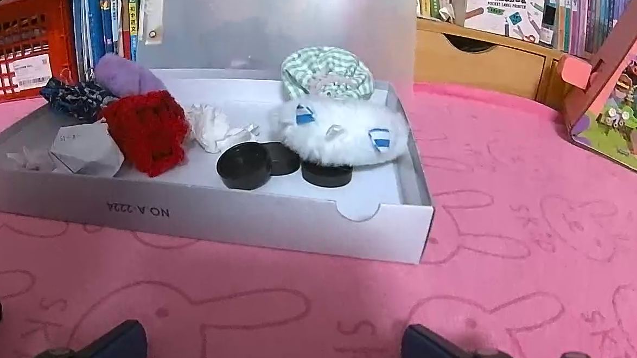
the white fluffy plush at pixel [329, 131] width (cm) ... 4.2
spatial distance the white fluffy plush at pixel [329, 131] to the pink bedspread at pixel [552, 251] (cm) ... 16.2
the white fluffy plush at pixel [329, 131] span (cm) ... 8.7
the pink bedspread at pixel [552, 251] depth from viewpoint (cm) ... 21.4
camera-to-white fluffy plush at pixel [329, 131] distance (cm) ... 23.5
